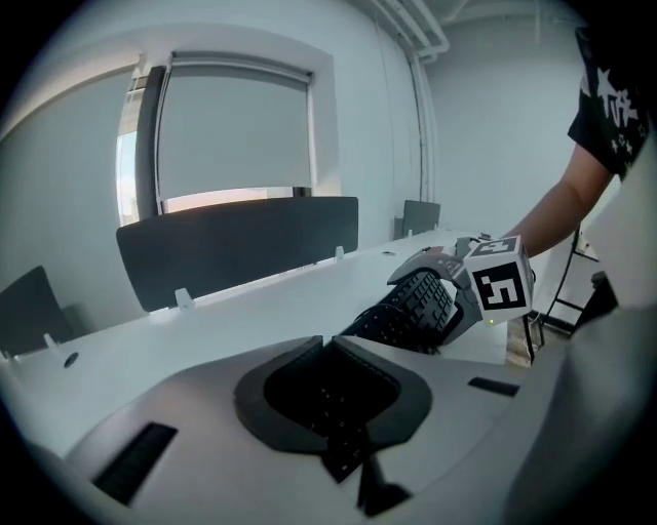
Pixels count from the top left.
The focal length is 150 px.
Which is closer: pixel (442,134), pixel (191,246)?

It looks like pixel (191,246) is nearer.

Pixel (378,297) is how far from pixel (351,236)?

About 33.6 centimetres.

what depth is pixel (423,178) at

It's about 117.8 centimetres away.

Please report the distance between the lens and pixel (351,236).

That's 63.7 centimetres.

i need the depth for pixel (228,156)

Looks like 48.9 centimetres.

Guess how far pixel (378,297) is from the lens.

36.4 centimetres, roughly.

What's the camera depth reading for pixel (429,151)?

Looks like 106.3 centimetres.

